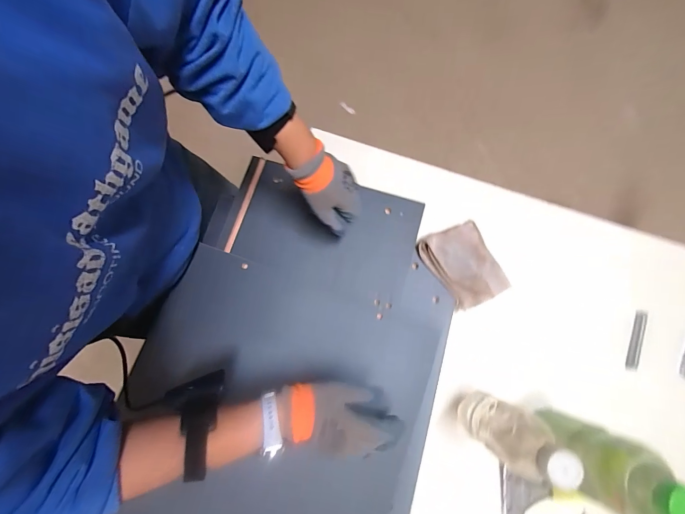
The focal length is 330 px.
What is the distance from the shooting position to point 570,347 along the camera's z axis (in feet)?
2.03

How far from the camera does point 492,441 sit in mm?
447

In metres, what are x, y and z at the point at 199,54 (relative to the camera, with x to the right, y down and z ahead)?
(-0.137, -0.195, 0.318)

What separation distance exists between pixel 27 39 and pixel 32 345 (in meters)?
0.19

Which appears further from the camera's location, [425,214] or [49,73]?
[425,214]

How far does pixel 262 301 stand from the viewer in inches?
22.21

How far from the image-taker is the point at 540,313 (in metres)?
0.65

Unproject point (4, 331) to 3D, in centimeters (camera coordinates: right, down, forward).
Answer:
(-21.1, 4.6, 20.6)

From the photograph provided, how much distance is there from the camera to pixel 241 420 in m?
0.36

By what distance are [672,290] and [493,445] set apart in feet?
1.45

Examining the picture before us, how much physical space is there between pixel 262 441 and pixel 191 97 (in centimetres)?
41.9

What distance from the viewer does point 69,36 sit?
20.0 centimetres

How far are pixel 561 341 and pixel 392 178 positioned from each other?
453mm

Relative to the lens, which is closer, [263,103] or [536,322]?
[263,103]

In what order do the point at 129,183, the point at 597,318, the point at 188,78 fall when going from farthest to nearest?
the point at 597,318
the point at 188,78
the point at 129,183

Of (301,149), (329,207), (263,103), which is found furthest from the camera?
(329,207)

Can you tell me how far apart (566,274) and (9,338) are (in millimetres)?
768

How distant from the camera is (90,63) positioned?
0.706 ft

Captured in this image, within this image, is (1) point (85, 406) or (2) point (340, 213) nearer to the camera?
(1) point (85, 406)

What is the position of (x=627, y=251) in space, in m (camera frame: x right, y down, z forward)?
(0.511, -0.010, 0.593)

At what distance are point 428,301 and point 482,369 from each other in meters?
0.21

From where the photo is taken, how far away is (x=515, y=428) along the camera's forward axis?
1.439ft

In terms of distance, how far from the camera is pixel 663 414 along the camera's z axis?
0.55m
